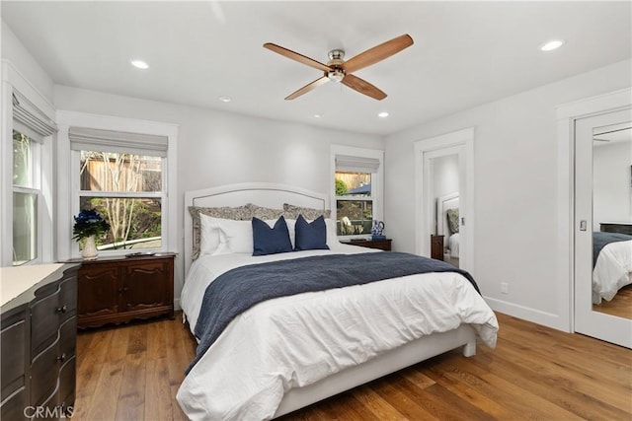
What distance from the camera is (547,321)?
10.5 ft

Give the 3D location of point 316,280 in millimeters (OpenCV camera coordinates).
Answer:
(3, 466, 2059)

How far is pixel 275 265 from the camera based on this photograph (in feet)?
8.19

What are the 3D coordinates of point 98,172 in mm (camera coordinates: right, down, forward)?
(-2455, -434, 3492)

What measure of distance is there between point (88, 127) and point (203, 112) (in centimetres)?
123

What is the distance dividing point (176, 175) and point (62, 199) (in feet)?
3.70

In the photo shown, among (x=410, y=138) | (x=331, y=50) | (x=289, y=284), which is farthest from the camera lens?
(x=410, y=138)

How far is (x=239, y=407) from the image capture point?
1.55 m

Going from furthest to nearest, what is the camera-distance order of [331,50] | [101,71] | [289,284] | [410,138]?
1. [410,138]
2. [101,71]
3. [331,50]
4. [289,284]

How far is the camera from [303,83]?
313 centimetres

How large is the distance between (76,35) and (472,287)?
11.7 feet

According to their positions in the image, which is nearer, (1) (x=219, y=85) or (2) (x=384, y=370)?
(2) (x=384, y=370)

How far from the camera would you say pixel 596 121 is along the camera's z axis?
2906mm

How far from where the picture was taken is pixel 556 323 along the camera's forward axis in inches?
123

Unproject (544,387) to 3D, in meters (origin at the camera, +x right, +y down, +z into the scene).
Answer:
(1.55, 1.21, 2.10)

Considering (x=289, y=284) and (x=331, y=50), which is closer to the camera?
(x=289, y=284)

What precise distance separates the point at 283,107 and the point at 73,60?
207 cm

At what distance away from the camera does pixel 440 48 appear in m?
2.47

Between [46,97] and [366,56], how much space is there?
300 centimetres

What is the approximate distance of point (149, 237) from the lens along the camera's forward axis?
3711 mm

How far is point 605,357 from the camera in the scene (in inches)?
100.0

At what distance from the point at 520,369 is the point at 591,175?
1.98 metres

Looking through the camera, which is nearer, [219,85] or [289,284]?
[289,284]
